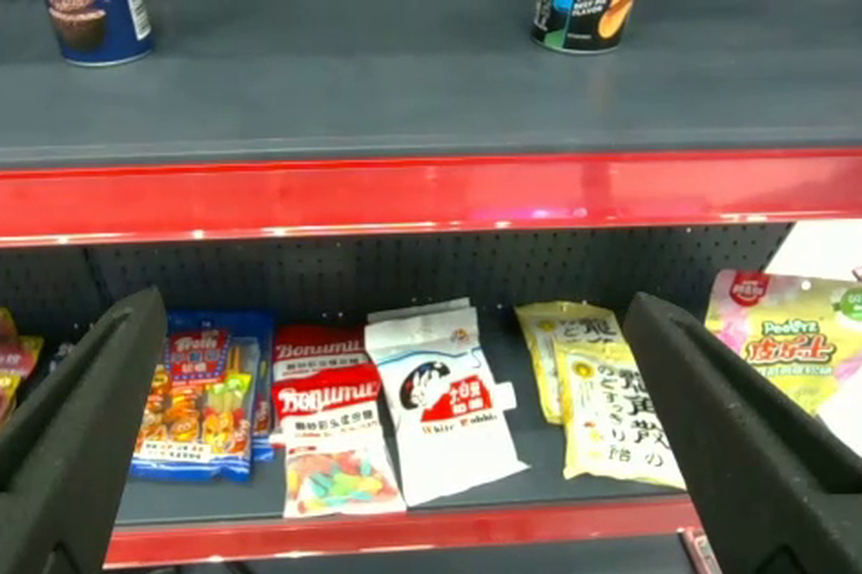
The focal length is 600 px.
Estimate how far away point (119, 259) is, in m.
0.73
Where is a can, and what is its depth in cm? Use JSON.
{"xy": [567, 35], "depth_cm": 41.8}
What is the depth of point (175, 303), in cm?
77.8
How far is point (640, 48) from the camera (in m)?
0.43
